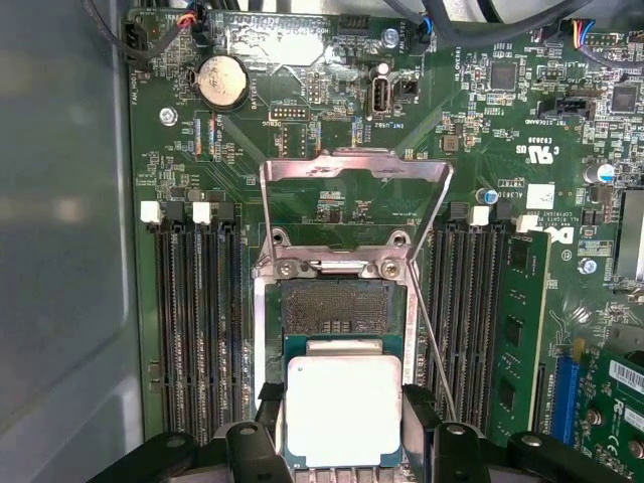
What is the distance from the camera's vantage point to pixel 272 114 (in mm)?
174

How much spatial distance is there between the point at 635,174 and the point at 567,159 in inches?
1.40

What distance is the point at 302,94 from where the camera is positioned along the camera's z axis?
17.4 cm

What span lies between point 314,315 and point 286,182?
6.1 centimetres

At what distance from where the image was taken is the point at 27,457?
0.368 feet

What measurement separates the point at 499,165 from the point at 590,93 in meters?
0.05

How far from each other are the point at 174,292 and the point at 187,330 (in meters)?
0.02

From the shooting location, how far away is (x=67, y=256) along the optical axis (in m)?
0.13

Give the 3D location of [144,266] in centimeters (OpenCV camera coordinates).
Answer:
(-8.0, 0.9, 17.8)

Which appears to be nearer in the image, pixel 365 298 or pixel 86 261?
pixel 86 261

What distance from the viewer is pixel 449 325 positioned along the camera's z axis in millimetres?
191

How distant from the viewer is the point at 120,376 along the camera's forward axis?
17.1cm

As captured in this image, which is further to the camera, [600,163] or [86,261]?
[600,163]

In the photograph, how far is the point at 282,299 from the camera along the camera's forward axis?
0.591 feet

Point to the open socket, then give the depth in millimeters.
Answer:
[337,307], 181 millimeters

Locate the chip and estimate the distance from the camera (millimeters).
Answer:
[344, 411], 142 millimeters

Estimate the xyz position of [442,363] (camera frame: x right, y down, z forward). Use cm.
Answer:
(5.8, 5.7, 19.2)

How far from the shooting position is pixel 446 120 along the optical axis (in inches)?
7.05
